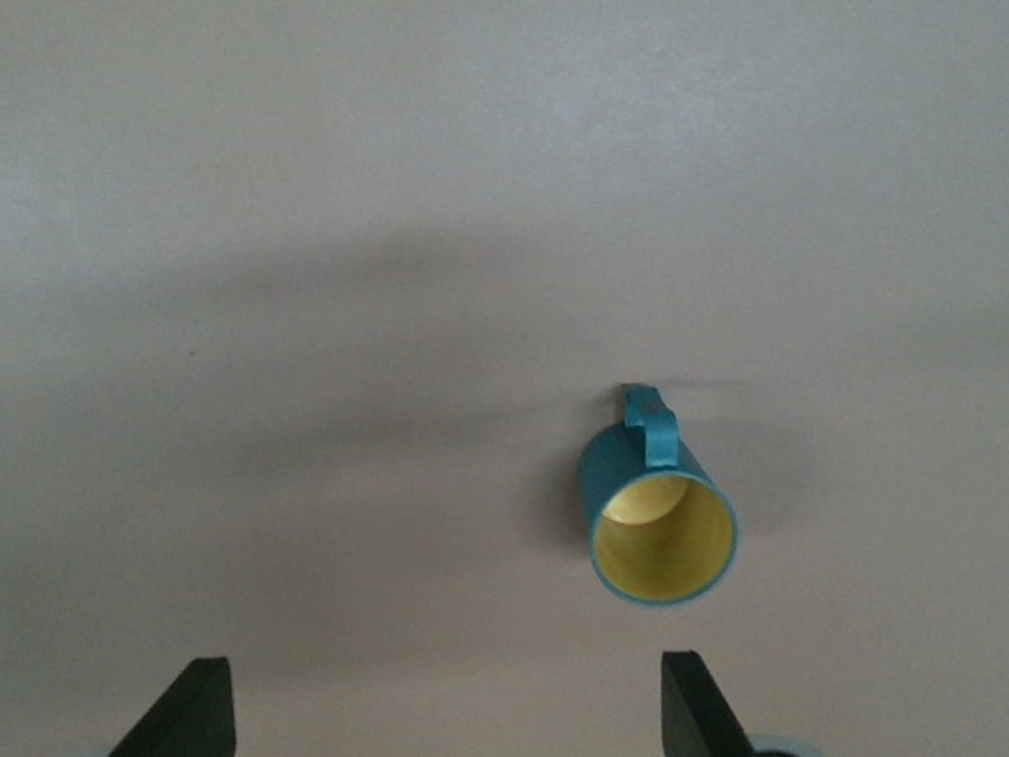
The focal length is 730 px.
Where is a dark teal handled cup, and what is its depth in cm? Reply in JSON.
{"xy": [659, 518], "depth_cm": 48.6}
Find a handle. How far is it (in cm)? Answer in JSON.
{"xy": [648, 413], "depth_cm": 40.5}
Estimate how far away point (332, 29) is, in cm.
40.6
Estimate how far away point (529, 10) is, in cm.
40.1
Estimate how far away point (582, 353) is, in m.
0.460
